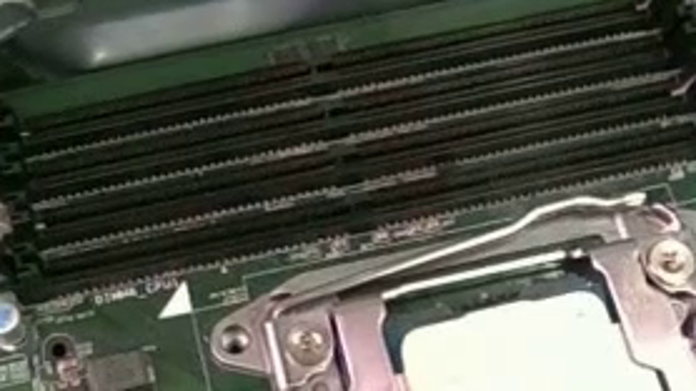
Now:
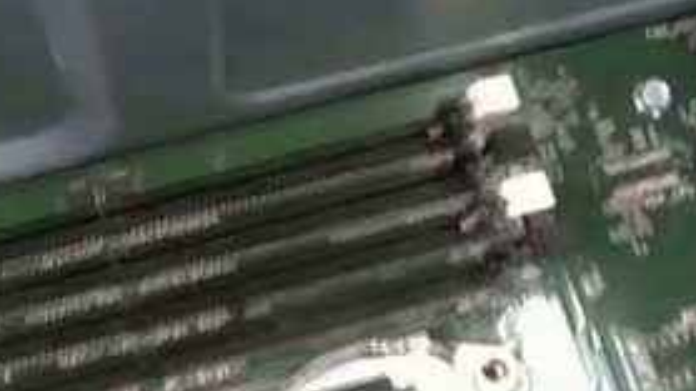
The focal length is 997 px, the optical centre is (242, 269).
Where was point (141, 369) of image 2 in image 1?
[350, 219]
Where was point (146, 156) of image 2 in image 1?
[352, 23]
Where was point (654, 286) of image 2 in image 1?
out of view
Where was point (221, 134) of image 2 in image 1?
[426, 5]
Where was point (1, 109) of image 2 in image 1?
out of view
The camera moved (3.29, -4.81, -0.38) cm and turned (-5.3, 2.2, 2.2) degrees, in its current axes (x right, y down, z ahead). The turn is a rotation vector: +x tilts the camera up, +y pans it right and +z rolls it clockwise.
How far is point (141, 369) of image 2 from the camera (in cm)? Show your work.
Match in image 1: (350, 219)
Lens distortion: small
With the camera's turn undone = (350, 219) rotated by (5.3, -2.2, -2.2) degrees = (308, 123)
Shift in y = 123 − 369 = -246 px
Pixels from centre = 123 − 269 = -146 px
Depth = (focal length × move down − pixels from centre × move ahead) ÷ shift = (997 × (-4.81) − (-146) × (-0.38)) ÷ (-246) = (-4795.57 − 55.48) ÷ (-246) = -4851.05 ÷ (-246) = 19.7 cm
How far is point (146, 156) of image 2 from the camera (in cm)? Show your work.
Match in image 1: (352, 23)
Lens distortion: small
With the camera's turn undone = (352, 23) rotated by (5.3, -2.2, -2.2) degrees = (304, -80)
Shift in y = -80 − 156 = -236 px
Pixels from centre = -80 − 269 = -349 px
Depth = (focal length × move down − pixels from centre × move ahead) ÷ shift = (997 × (-4.81) − (-349) × (-0.38)) ÷ (-236) = (-4795.57 − 132.62) ÷ (-236) = -4928.19 ÷ (-236) = 20.9 cm
